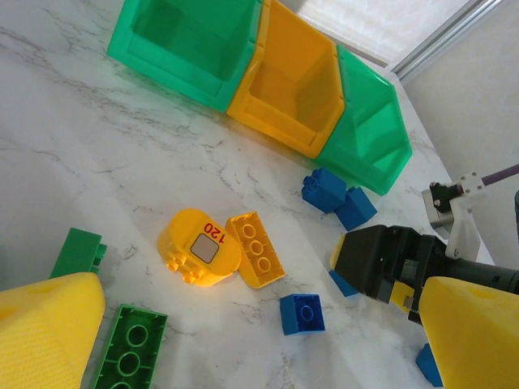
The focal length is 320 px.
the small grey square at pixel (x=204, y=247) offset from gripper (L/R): 0.044m to the left
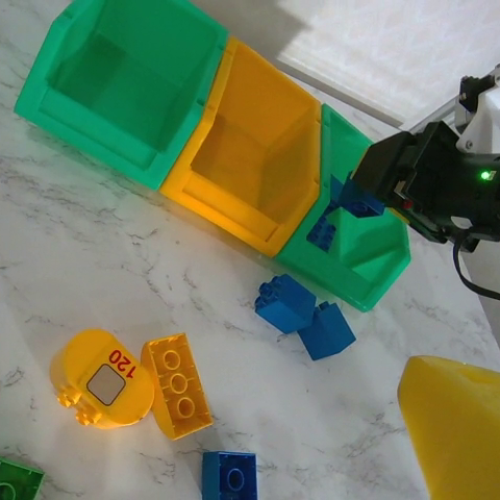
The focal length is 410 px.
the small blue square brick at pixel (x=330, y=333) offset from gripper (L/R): 0.116m to the right
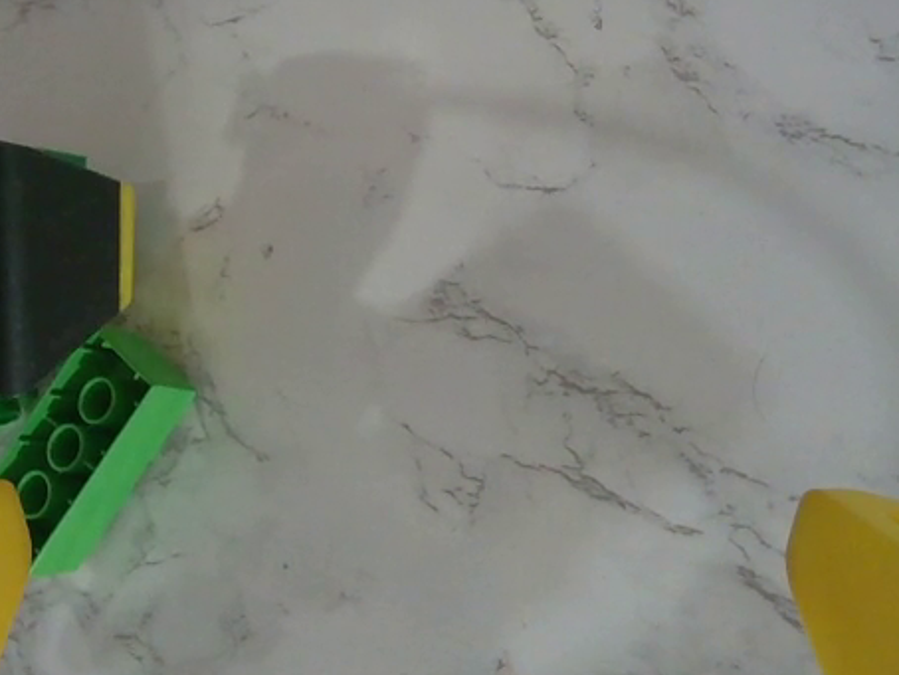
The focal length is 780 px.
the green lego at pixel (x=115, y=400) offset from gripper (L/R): 0.081m to the left
